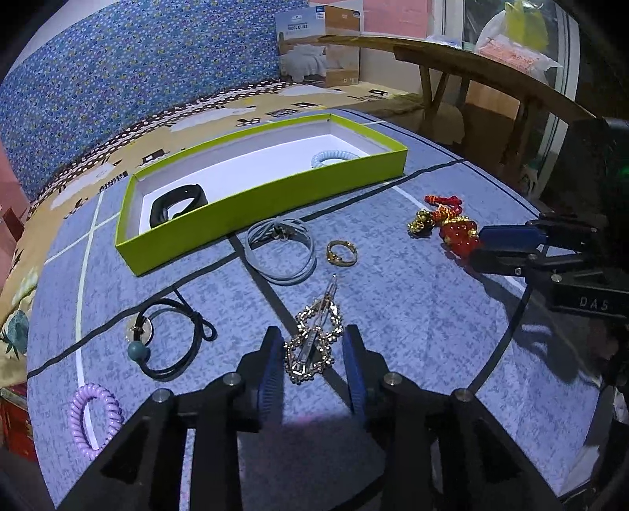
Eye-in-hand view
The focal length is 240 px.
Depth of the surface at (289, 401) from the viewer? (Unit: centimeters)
10.3
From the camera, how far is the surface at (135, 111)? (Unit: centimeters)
78.5
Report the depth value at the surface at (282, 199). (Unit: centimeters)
18.1
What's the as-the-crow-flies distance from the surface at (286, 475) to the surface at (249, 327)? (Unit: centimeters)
8.3
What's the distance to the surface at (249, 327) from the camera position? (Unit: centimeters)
13.1
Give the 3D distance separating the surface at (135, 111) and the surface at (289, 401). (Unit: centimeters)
142.5
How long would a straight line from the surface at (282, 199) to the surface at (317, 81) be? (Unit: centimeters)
127.5
